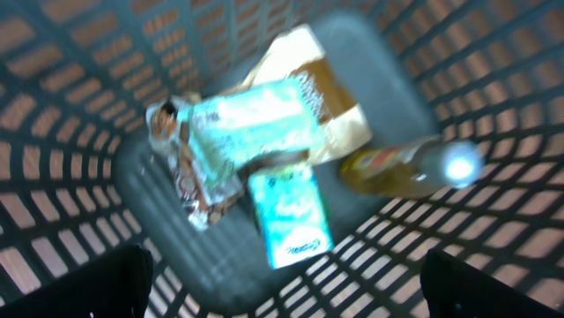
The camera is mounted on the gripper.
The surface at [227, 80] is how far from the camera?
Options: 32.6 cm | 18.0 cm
32.6 cm
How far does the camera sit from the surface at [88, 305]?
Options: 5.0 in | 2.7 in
2.7 in
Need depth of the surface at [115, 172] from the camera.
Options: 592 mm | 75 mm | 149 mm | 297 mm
297 mm
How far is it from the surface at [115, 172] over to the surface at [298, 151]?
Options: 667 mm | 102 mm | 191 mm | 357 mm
191 mm
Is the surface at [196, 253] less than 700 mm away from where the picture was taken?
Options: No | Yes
Yes
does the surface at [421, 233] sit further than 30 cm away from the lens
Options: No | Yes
No
